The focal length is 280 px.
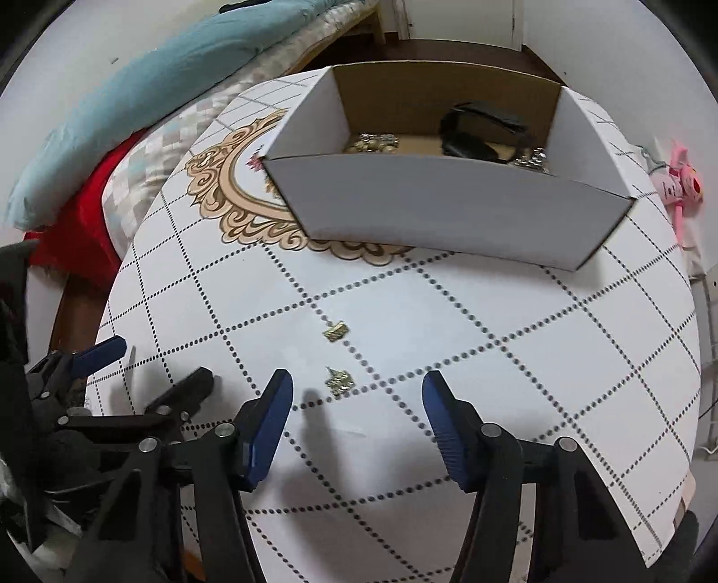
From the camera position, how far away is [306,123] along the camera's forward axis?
0.14 m

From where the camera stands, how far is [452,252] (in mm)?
153

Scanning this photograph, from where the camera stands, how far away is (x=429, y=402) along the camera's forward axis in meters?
0.10

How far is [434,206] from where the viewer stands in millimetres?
120

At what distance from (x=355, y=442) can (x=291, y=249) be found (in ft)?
0.41

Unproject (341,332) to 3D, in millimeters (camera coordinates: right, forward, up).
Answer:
(-8, 148, -15)

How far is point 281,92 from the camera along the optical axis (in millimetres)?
285

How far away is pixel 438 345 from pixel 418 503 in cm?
8.3

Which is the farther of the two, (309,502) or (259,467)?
(309,502)

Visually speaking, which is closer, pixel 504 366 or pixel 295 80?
pixel 504 366

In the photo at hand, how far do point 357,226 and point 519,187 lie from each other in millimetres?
89

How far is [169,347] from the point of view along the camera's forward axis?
169 mm

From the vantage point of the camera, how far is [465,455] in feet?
0.22

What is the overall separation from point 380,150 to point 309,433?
19.7cm

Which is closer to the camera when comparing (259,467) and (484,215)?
(259,467)

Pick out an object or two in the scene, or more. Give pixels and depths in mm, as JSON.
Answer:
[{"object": "white cardboard box", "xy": [440, 202], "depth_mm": 117}]

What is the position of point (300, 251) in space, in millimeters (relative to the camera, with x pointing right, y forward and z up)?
(-36, 173, 34)

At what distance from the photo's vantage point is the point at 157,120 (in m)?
0.30
